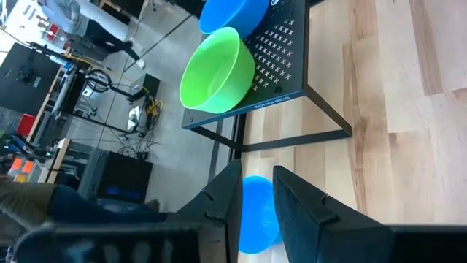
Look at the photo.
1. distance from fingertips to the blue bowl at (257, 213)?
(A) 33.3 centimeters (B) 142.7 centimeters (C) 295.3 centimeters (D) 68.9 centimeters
A
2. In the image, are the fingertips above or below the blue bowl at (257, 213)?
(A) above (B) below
A
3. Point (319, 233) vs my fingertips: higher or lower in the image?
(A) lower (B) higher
A
